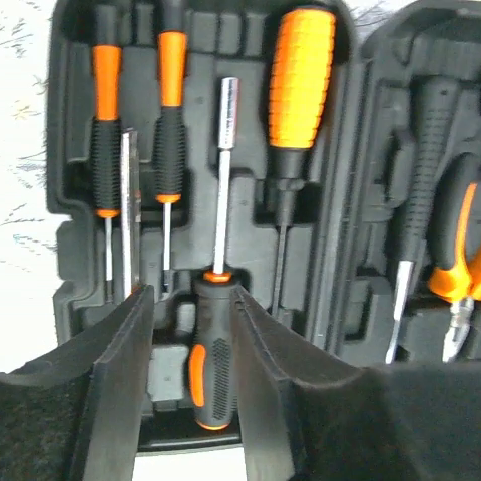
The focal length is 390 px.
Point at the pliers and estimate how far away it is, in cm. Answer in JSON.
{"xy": [463, 283], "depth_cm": 24.3}
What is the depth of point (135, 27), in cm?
17.4
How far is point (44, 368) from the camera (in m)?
0.074
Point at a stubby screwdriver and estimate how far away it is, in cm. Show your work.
Pixel: (211, 356)
Edges: (210, 429), (224, 79)
Size in pixels = sqrt((224 - 210)^2 + (429 - 79)^2) = 350 px
Physical size: about 19.4 cm
Distance from the camera = focal length * physical size / size in pixels = 390 * 19.4 / 350 = 21.6 cm
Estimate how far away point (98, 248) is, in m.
0.195
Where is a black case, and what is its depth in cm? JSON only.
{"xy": [336, 300], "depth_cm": 22.3}
